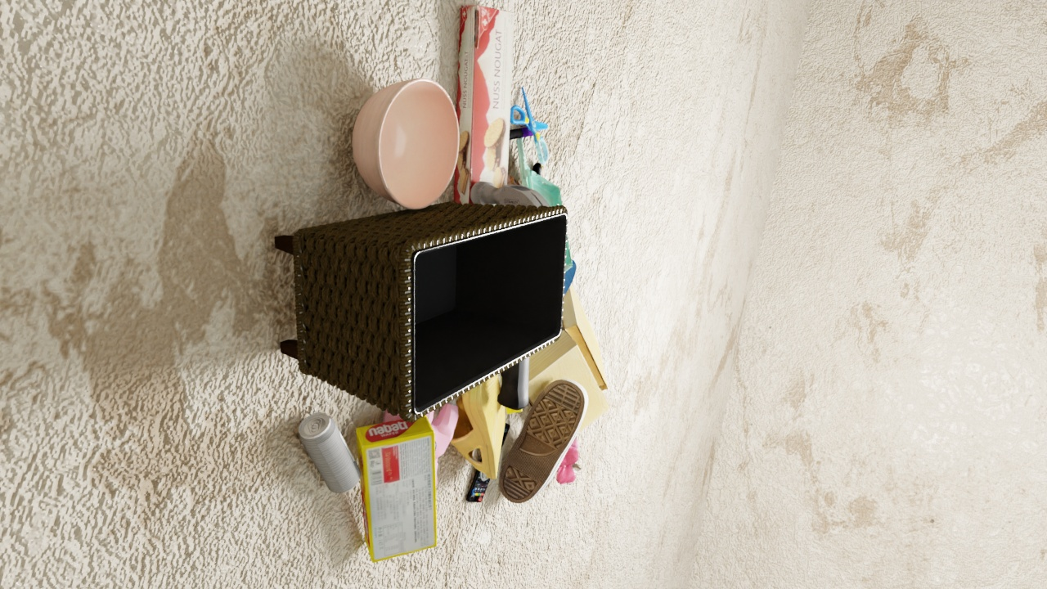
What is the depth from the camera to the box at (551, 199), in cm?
114.8
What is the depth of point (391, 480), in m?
0.957
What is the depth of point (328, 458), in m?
0.877
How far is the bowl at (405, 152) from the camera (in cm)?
88.4
